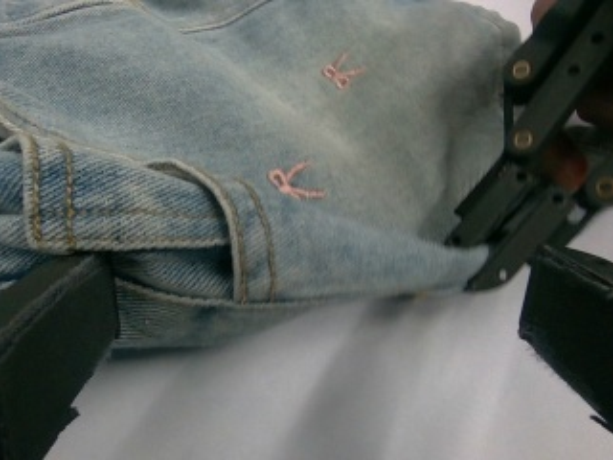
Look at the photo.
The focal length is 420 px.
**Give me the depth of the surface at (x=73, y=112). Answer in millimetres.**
Along the camera's viewing axis, the surface at (x=73, y=112) is 133 millimetres out.

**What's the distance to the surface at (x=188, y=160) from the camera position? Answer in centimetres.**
Seen from the camera, the surface at (x=188, y=160) lies at a depth of 13.8 centimetres.

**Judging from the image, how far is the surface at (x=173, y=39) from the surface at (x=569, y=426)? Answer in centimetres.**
The surface at (x=173, y=39) and the surface at (x=569, y=426) sit about 20.0 centimetres from each other.

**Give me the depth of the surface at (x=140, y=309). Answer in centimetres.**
Relative to the camera, the surface at (x=140, y=309) sits at a depth of 8.3 centimetres.

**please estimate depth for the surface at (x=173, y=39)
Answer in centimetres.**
The surface at (x=173, y=39) appears at a camera distance of 16.7 centimetres.

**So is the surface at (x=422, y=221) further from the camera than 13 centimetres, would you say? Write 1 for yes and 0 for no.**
1

